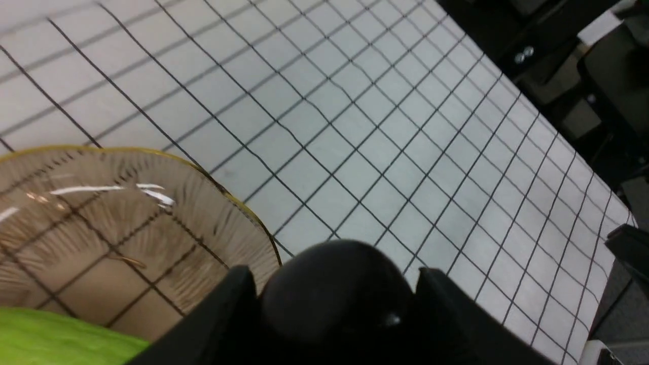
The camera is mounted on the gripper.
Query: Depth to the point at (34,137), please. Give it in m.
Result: 0.346 m.
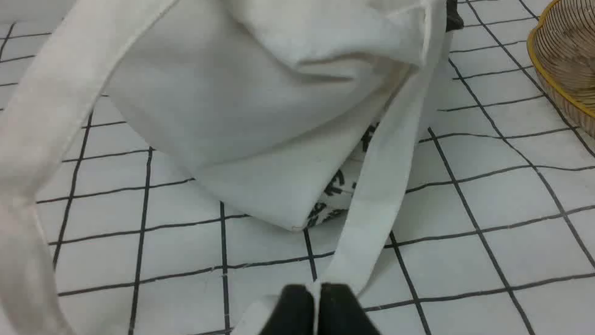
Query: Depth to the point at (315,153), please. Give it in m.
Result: 0.259 m.
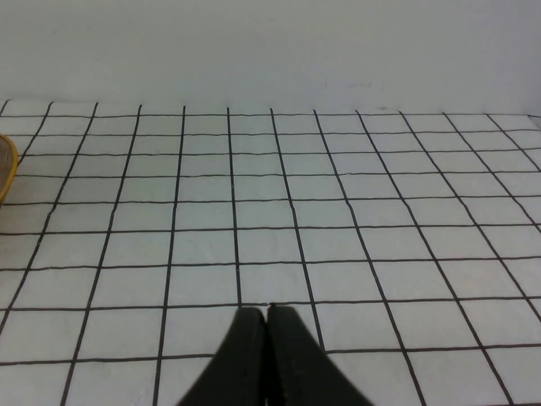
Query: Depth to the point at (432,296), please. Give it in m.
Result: 0.363 m.
